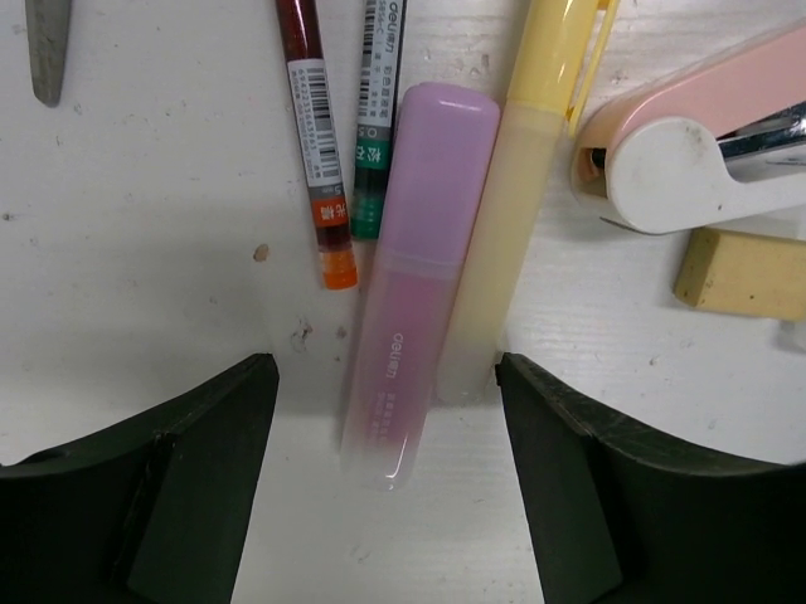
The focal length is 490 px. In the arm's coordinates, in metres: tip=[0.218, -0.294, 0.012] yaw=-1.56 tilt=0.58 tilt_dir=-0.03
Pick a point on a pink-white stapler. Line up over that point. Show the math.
Pink-white stapler: at (695, 150)
Going straight down, the gripper lands at: (387, 362)
Offset right in the image ≈ 0.068 m
Offset up in the image ≈ 0.060 m
Image right, in the arm's axes = (cos(yaw), sin(yaw)) = (cos(-1.56), sin(-1.56)) = (0.011, -1.000)
Image up, in the arm's axes = (-sin(yaw), cos(yaw)) = (1.000, 0.011)
Move = offset right × image right + offset up × image up = 0.068 × (0.011, -1.000) + 0.060 × (1.000, 0.011) = (0.061, -0.067) m
Target = tip + move = (0.218, -0.294) + (0.061, -0.067) = (0.279, -0.361) m
Length of the move = √(0.061² + (-0.067)²) = 0.091 m
Already lined up (within 0.02 m)? 0.091 ≥ 0.02, so no
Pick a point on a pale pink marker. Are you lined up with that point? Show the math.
Pale pink marker: at (448, 122)
Going straight down, the gripper lands at: (387, 362)
Offset right in the image ≈ 0.016 m
Offset up in the image ≈ 0.067 m
Image right, in the arm's axes = (cos(yaw), sin(yaw)) = (cos(-1.56), sin(-1.56)) = (0.011, -1.000)
Image up, in the arm's axes = (-sin(yaw), cos(yaw)) = (1.000, 0.011)
Move = offset right × image right + offset up × image up = 0.016 × (0.011, -1.000) + 0.067 × (1.000, 0.011) = (0.067, -0.015) m
Target = tip + move = (0.218, -0.294) + (0.067, -0.015) = (0.285, -0.309) m
Length of the move = √(0.067² + (-0.015)²) = 0.069 m
Lined up (within 0.02 m)? 0.069 ≥ 0.02, so no
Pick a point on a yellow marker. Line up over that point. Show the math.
Yellow marker: at (538, 107)
Going straight down, the gripper lands at: (387, 362)
Offset right in the image ≈ 0.036 m
Offset up in the image ≈ 0.070 m
Image right, in the arm's axes = (cos(yaw), sin(yaw)) = (cos(-1.56), sin(-1.56)) = (0.011, -1.000)
Image up, in the arm's axes = (-sin(yaw), cos(yaw)) = (1.000, 0.011)
Move = offset right × image right + offset up × image up = 0.036 × (0.011, -1.000) + 0.070 × (1.000, 0.011) = (0.070, -0.035) m
Target = tip + move = (0.218, -0.294) + (0.070, -0.035) = (0.288, -0.329) m
Length of the move = √(0.070² + (-0.035)²) = 0.078 m
Already lined up (within 0.02 m)? 0.078 ≥ 0.02, so no
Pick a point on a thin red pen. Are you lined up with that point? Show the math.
Thin red pen: at (297, 18)
Going straight down, the gripper lands at: (387, 362)
Offset right in the image ≈ -0.019 m
Offset up in the image ≈ 0.090 m
Image right, in the arm's axes = (cos(yaw), sin(yaw)) = (cos(-1.56), sin(-1.56)) = (0.011, -1.000)
Image up, in the arm's axes = (-sin(yaw), cos(yaw)) = (1.000, 0.011)
Move = offset right × image right + offset up × image up = -0.019 × (0.011, -1.000) + 0.090 × (1.000, 0.011) = (0.090, 0.020) m
Target = tip + move = (0.218, -0.294) + (0.090, 0.020) = (0.308, -0.274) m
Length of the move = √(0.090² + 0.020²) = 0.092 m
Lined up (within 0.02 m)? 0.092 ≥ 0.02, so no
